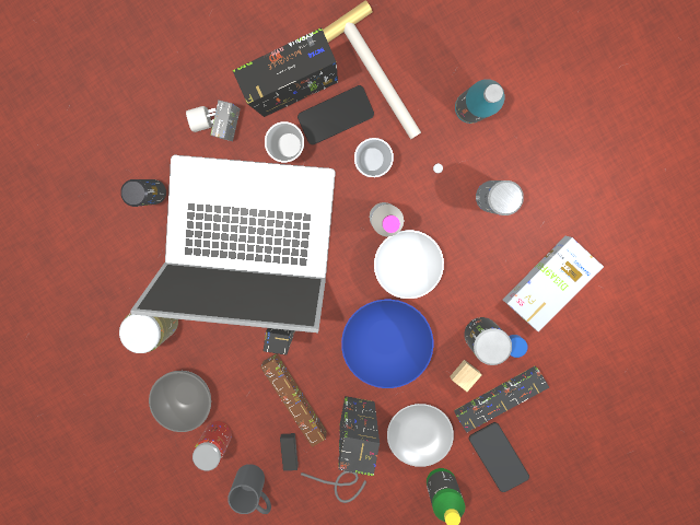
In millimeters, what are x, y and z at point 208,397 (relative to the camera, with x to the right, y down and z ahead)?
(-310, 295, 1328)

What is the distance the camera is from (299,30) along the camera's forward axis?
4.115ft

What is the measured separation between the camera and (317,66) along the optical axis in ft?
3.446

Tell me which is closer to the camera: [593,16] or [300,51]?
[300,51]

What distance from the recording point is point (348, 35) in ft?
4.057

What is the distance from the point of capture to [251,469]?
4.428 ft

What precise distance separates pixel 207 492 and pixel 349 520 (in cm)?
32.8

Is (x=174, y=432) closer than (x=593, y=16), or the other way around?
(x=593, y=16)

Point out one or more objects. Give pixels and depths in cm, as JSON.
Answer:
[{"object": "cup", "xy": [373, 158], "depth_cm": 128.5}, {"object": "bottle", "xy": [479, 101], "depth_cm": 111.4}, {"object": "hammer", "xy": [371, 62], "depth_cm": 123.9}, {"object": "can", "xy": [500, 197], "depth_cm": 117.9}]

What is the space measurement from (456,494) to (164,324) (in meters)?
0.688

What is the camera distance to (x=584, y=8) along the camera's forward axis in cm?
125.3

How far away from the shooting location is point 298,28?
4.114ft

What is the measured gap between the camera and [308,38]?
1.045 metres

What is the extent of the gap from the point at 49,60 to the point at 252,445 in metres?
0.939

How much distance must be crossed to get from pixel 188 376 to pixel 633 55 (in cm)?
113.6

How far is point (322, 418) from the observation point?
136.2 centimetres

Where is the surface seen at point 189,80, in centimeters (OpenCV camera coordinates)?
(-33.5, -38.0, 126.5)

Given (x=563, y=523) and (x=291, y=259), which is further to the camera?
(x=563, y=523)
